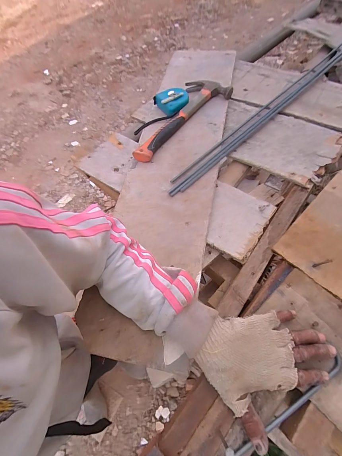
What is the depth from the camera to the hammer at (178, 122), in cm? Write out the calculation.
Opposite edges: (136, 161), (232, 86)
Actual size across the view: about 31.4 cm
Apparent size = sqrt((232 - 136)^2 + (161 - 86)^2) = 122 px
Focal length: about 230 px
Depth = focal length * actual size / apparent size = 230 * 31.4 / 122 = 59.2 cm
